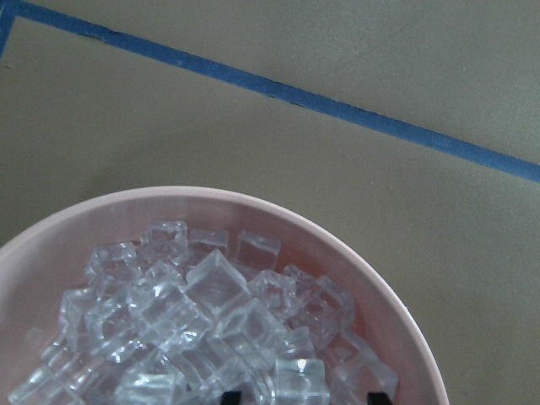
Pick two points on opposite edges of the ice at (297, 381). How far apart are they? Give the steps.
Physical span ≈ 2.0 cm
Opposite edges: (275, 381), (325, 381)
Span in the image = 325 - 275 = 50 px
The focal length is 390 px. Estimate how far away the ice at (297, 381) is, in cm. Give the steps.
Depth = focal length · physical span / span in the image = 390 · 2.0 / 50 = 15.6 cm
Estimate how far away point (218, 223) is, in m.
0.189
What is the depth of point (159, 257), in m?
0.184
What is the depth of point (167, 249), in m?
0.186
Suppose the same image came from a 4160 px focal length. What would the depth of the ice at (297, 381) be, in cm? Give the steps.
Depth = focal length · physical span / span in the image = 4160 · 2.0 / 50 = 166.4 cm
